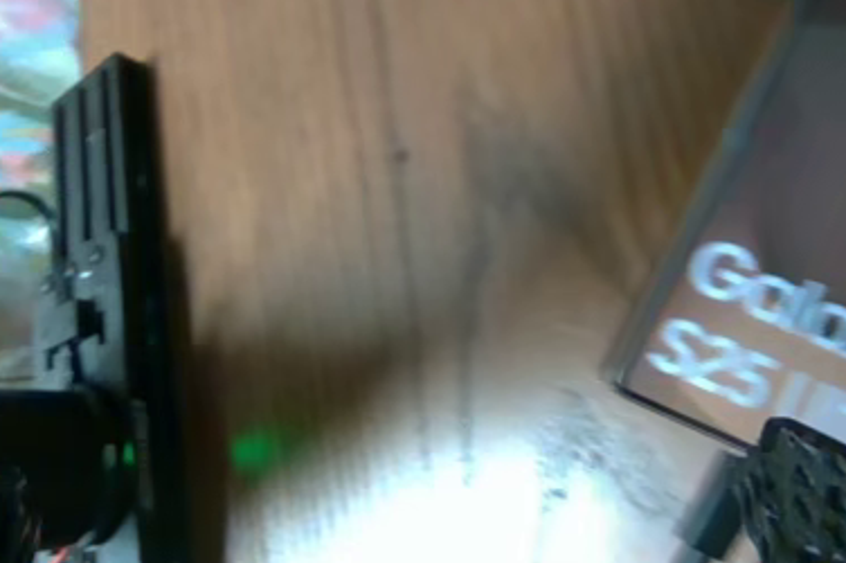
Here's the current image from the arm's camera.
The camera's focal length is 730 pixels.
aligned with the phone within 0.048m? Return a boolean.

False

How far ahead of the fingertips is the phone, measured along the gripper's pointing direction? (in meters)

0.055

